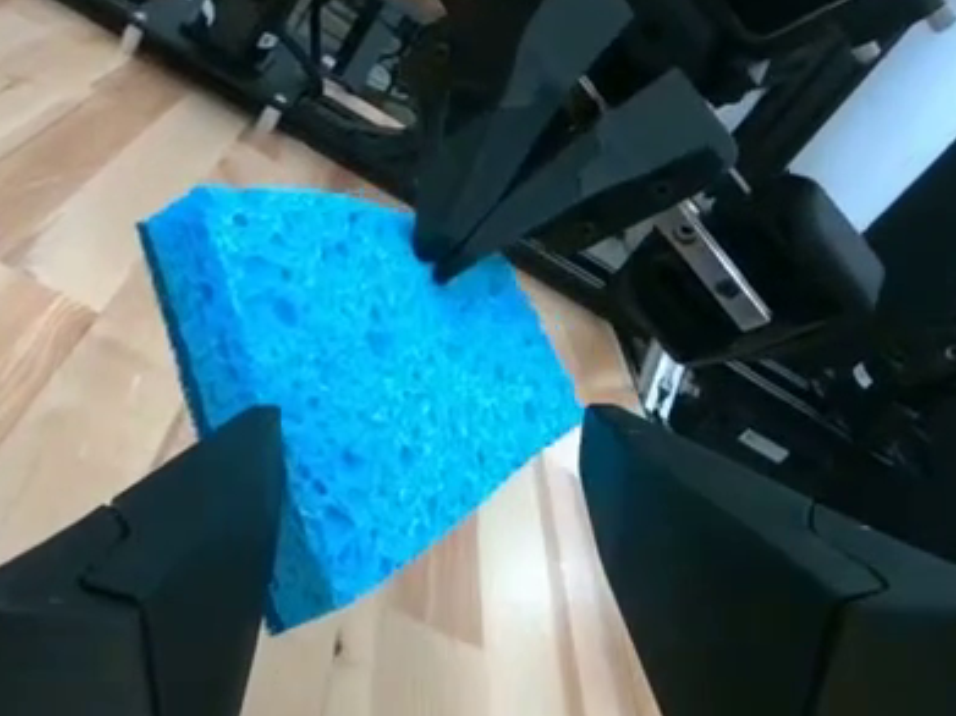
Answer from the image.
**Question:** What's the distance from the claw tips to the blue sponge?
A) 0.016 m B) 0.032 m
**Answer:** B) 0.032 m

